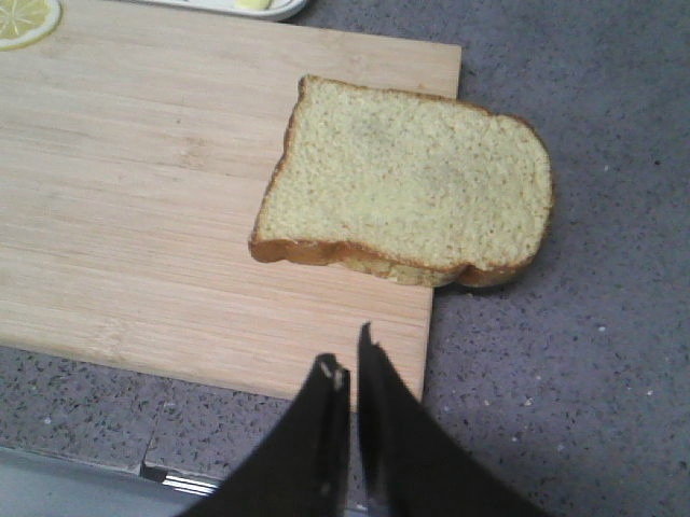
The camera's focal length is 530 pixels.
- Forward gap along the gripper's pointing direction between gripper tips and the bread? Tell me briefly.
- 16.2 centimetres in the pointing direction.
- How far do I need to slide sideways to line up with the bread? Tell me briefly.
- About 3.4 centimetres right, I think.
- Moving forward 40 centimetres along where it's aimed, does the hand stay short of the wooden cutting board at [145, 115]?
- no
- The wooden cutting board - right of the hand or not?
- no
